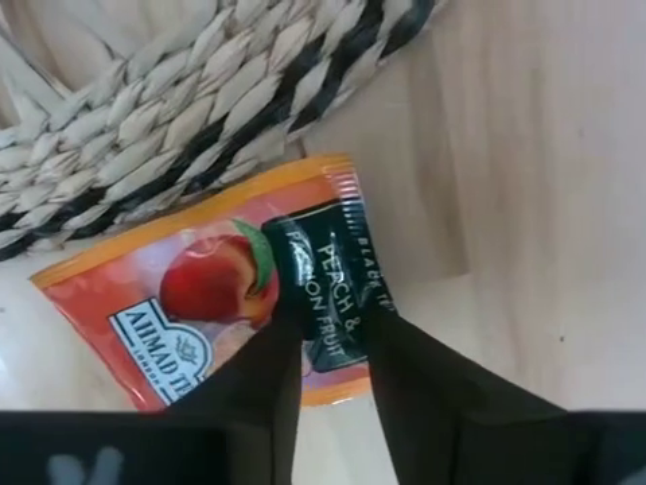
Query: i need the depth for the red tea sachet at (230, 303)
Result: Around 9.7 cm.
Query: Determine whether the surface at (257, 298) is located at a distance greater than 7.4 cm from the camera.
Result: Yes.
Query: Please tell me the depth of the surface at (234, 377) as seen from the camera.
Result: Around 6.8 cm.
Query: Give the depth of the surface at (471, 86) relative to the camera.
Result: Around 9.0 cm.
Query: Say which is nearer to the lens: the surface at (382, 123) or the surface at (444, 371).
Result: The surface at (444, 371).
Query: How much is the distance from the surface at (435, 183) to the red tea sachet at (230, 303)?
Result: Around 5.2 cm.
Query: Find the distance between the surface at (444, 371) and the surface at (257, 298).
Result: Around 4.3 cm.
